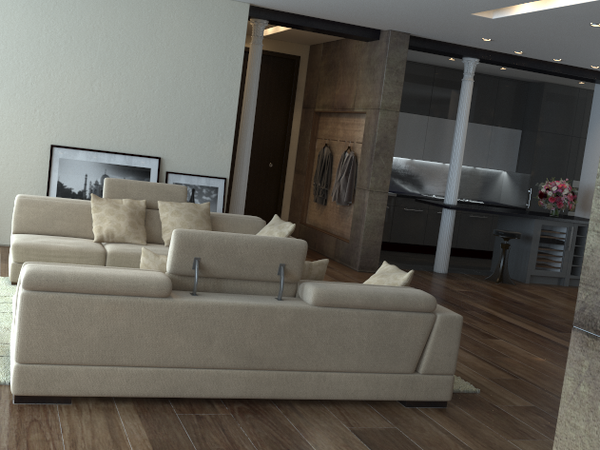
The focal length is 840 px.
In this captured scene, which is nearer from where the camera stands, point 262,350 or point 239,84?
point 262,350

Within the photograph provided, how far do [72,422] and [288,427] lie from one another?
1.10 m

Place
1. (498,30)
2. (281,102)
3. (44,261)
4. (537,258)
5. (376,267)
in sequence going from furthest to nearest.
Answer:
(281,102)
(537,258)
(376,267)
(498,30)
(44,261)

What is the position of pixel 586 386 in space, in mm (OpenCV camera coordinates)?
(946, 534, 2761)

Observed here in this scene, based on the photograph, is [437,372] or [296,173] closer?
[437,372]

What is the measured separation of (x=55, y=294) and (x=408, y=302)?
1996mm

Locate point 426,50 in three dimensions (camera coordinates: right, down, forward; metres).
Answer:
(1.65, -2.27, 10.98)

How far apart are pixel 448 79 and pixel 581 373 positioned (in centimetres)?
1123

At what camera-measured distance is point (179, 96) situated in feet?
31.3

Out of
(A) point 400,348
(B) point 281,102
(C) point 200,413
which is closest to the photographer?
(C) point 200,413

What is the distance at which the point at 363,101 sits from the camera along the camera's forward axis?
10.8 m

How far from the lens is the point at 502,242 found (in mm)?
12034

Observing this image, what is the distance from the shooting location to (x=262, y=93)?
42.4ft

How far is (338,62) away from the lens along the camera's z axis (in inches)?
463

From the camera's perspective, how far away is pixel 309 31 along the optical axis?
11.4 m

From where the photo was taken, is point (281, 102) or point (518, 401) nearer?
point (518, 401)

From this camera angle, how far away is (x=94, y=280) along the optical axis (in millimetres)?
4369

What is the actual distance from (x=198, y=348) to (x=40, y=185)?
5.22m

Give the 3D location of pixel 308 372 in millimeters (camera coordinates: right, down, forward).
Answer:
(50, 845, 4832)

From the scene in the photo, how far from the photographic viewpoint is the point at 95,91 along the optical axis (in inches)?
363

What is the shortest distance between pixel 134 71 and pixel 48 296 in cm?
546

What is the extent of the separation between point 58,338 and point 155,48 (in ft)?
18.5

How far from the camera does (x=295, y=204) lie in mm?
12996
